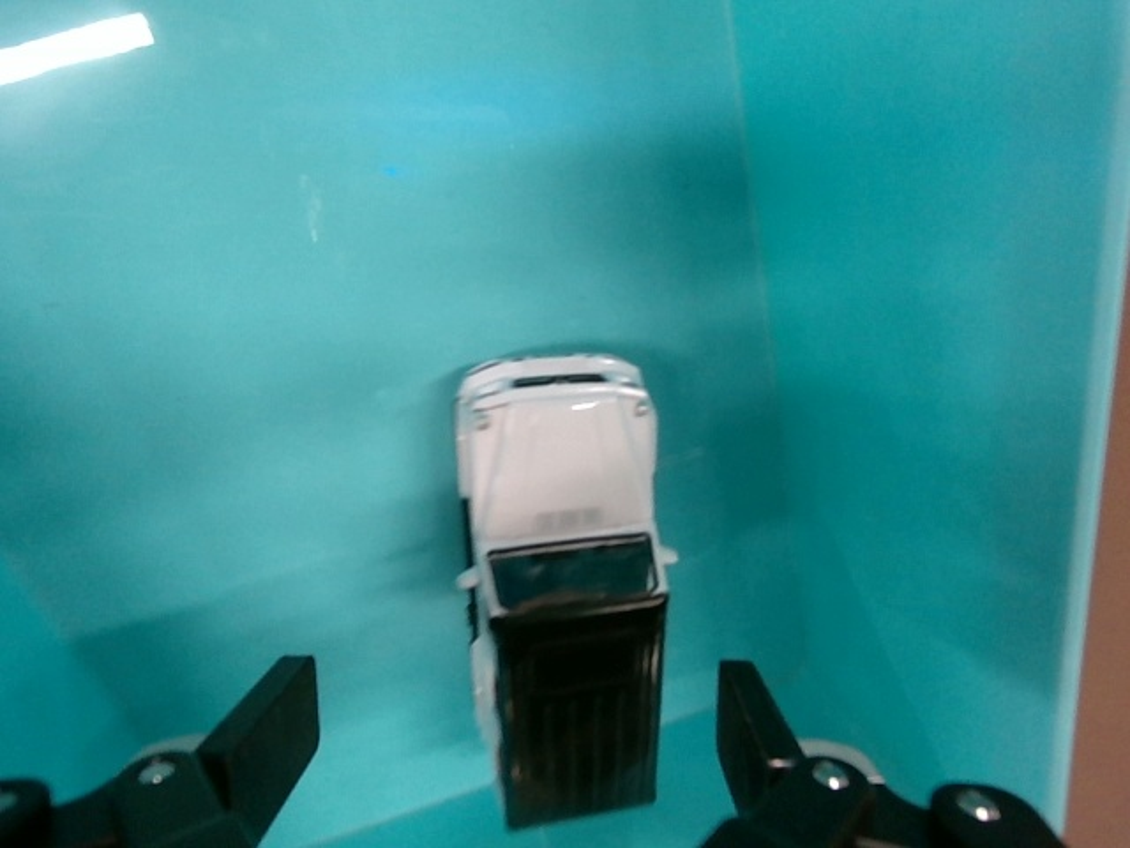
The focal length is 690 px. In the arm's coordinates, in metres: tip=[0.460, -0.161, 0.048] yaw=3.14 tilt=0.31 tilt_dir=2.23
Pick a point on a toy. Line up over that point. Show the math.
Toy: at (562, 582)
Going straight down, the gripper lands at: (522, 670)
Offset right in the image ≈ 0.012 m
Offset up in the image ≈ 0.019 m
Image right, in the arm's axes = (cos(yaw), sin(yaw)) = (cos(3.14), sin(3.14)) = (-1.000, 0.002)
Image up, in the arm's axes = (-sin(yaw), cos(yaw)) = (-0.002, -1.000)
Move = offset right × image right + offset up × image up = 0.012 × (-1.000, 0.002) + 0.019 × (-0.002, -1.000) = (-0.012, -0.019) m
Target = tip + move = (0.460, -0.161) + (-0.012, -0.019) = (0.448, -0.180) m
Length of the move = √((-0.012)² + (-0.019)²) = 0.022 m
Already lined up (within 0.02 m)? 0.022 ≥ 0.02, so no
